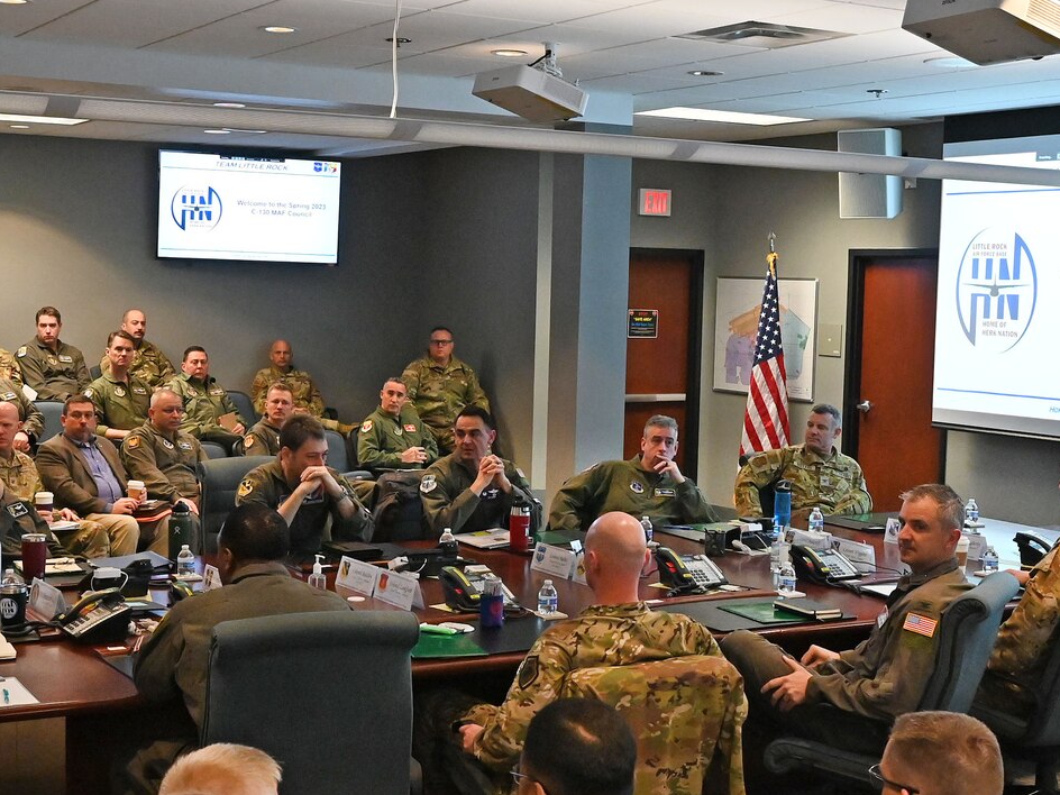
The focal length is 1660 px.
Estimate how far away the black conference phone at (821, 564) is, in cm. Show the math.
Edges: (791, 560), (860, 573)
Actual size across the view ≈ 26.3 cm
Size in pixels = √((860 − 791)² + (573 − 560)²) = 70 px
Depth = focal length × actual size / size in pixels = 1660 × 26.3 / 70 = 623.7 cm
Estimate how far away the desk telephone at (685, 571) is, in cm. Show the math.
Edges: (656, 565), (728, 584)
Actual size across the view ≈ 27.1 cm
Size in pixels = √((728 − 656)² + (584 − 565)²) = 74 px
Depth = focal length × actual size / size in pixels = 1660 × 27.1 / 74 = 607.9 cm
